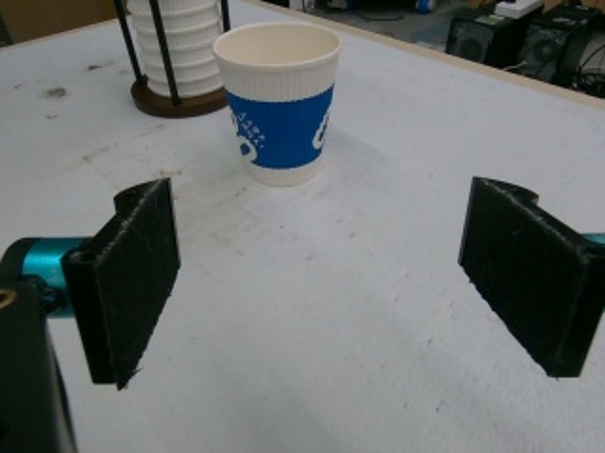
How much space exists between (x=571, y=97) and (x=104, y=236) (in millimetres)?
442

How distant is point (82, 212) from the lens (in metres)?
0.275

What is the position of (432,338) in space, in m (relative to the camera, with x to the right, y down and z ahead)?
(0.063, 0.055, 0.204)

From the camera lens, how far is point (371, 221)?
0.266m

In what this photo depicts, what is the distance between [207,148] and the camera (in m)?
0.332

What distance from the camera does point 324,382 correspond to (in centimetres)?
18.7

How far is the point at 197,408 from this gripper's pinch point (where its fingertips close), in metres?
0.110

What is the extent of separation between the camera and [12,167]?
315 mm

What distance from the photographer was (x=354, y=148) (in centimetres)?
33.0

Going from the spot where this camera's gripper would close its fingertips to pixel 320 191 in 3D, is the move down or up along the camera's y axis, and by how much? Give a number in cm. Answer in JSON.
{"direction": "up", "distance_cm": 3.3}

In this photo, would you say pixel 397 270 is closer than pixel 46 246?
No

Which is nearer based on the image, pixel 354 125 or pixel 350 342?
pixel 350 342

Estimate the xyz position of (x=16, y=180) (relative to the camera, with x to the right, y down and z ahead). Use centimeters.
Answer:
(-21.8, -3.5, 30.2)

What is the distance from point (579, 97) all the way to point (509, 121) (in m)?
0.091

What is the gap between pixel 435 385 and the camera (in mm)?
186

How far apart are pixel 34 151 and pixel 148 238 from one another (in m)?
0.310

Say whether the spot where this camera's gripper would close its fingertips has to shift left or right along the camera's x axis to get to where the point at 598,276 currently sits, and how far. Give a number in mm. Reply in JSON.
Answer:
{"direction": "right", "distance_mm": 46}

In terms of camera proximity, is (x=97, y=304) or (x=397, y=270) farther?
(x=397, y=270)

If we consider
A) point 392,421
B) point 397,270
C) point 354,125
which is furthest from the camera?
point 354,125

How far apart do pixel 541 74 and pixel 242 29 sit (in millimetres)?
1602

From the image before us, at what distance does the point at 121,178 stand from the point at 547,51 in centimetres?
164.5

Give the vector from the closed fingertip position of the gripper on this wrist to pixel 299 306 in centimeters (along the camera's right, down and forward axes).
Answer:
(-0.6, 3.4, 10.5)

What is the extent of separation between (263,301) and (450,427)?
105 millimetres

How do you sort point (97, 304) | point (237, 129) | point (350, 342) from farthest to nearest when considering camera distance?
point (237, 129) > point (350, 342) > point (97, 304)

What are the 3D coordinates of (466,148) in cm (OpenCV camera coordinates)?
(12.9, -6.2, 32.8)

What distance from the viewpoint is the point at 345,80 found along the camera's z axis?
42.6cm

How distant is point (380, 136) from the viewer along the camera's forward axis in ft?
1.123
